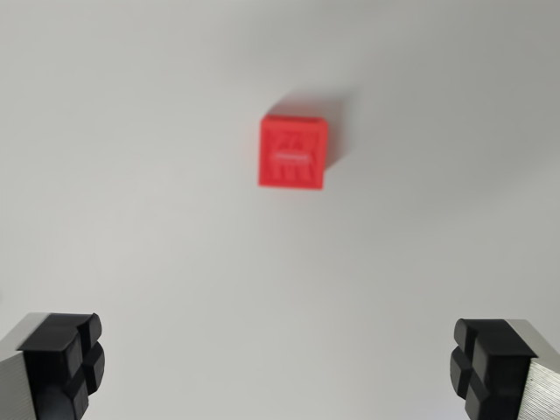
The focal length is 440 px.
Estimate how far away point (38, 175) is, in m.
0.411
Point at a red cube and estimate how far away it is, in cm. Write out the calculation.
Location: (292, 140)
Opposite edges: (291, 187), (295, 117)
Size in pixels = √((295 − 291)² + (187 − 117)²) = 70 px
Physical size ≈ 5.6 cm
Distance = focal length × physical size / size in pixels = 440 × 5.6 / 70 = 35.2 cm
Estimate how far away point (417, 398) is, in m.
0.481
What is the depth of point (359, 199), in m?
0.415
